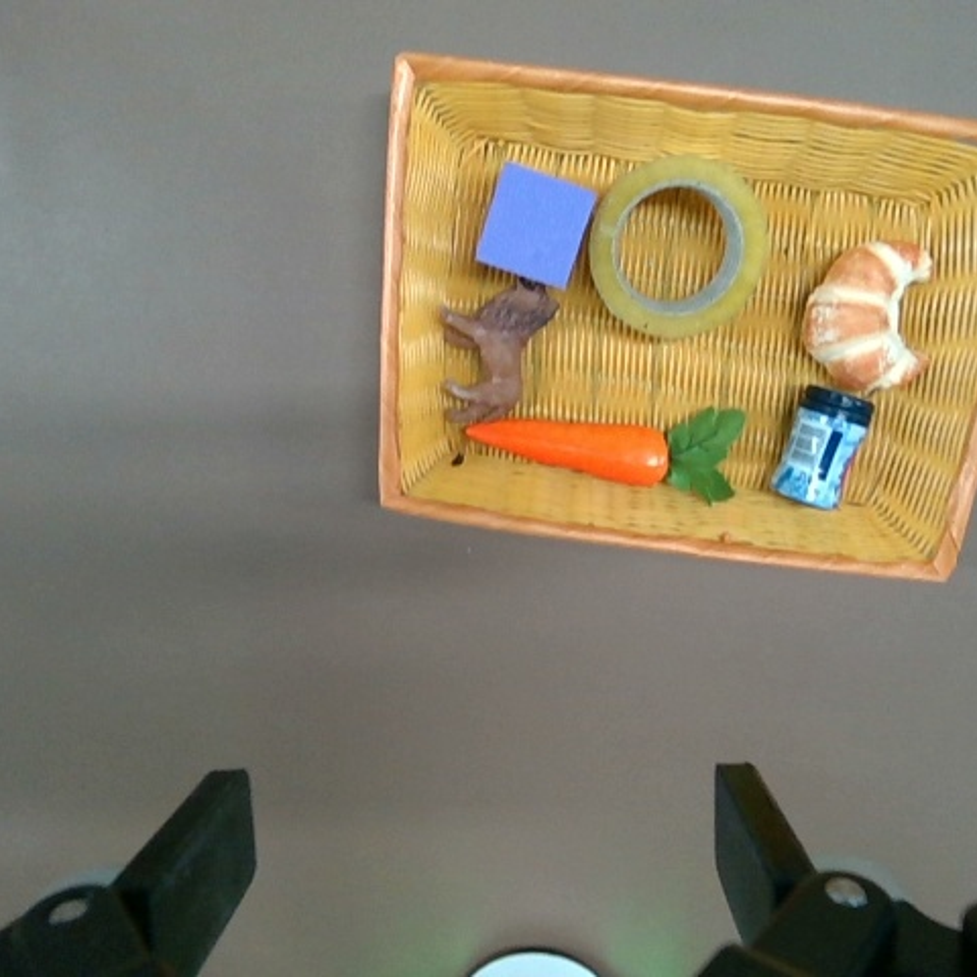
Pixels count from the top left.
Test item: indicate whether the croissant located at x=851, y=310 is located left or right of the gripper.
right
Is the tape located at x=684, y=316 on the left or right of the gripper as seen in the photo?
right
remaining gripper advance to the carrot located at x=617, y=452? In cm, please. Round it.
39 centimeters
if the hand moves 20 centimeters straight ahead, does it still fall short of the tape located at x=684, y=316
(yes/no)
yes
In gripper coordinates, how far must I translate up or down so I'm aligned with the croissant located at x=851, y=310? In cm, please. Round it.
up 14 centimeters
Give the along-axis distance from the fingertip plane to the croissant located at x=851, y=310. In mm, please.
360 millimeters
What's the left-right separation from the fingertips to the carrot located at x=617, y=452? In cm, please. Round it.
right 7 centimeters
